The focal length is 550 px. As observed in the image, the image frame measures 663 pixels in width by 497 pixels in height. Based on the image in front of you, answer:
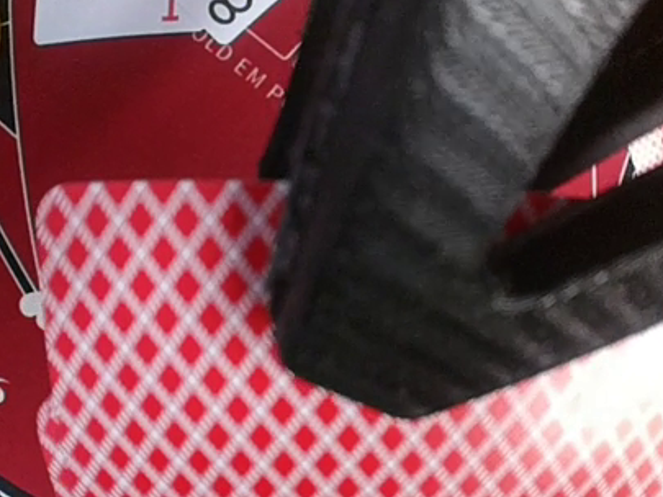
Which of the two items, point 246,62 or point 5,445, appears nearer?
point 246,62

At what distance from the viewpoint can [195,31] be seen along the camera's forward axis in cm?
17.0

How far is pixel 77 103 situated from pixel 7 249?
2.32 inches

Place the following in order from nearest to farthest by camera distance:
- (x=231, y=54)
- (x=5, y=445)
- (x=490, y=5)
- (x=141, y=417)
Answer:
1. (x=490, y=5)
2. (x=141, y=417)
3. (x=231, y=54)
4. (x=5, y=445)

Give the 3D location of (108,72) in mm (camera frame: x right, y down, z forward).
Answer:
(-75, -60, 171)

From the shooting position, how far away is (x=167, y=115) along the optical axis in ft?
0.573

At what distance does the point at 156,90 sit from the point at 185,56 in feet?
0.049

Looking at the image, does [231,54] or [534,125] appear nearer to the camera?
[534,125]

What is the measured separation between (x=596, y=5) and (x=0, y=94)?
20.1cm

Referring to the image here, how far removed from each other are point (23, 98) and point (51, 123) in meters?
0.015

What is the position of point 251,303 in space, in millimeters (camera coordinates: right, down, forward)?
(-6, 4, 44)

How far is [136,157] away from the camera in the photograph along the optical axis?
177 millimetres

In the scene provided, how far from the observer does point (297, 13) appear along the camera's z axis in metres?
0.170

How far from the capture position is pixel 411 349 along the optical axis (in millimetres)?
38

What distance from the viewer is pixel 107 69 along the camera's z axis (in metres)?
0.171

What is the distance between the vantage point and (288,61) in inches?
6.84

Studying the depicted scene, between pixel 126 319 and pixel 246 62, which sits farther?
pixel 246 62

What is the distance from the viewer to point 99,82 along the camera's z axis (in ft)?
0.562

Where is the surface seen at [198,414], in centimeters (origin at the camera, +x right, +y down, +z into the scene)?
(-1.1, 1.4, 4.5)

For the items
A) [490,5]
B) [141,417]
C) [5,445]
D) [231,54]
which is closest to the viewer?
[490,5]

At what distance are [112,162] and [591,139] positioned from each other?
16.0cm

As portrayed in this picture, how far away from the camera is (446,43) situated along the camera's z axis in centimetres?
2.5
